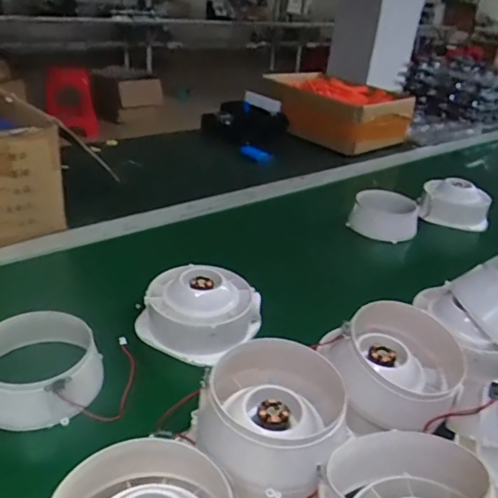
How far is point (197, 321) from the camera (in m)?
0.586
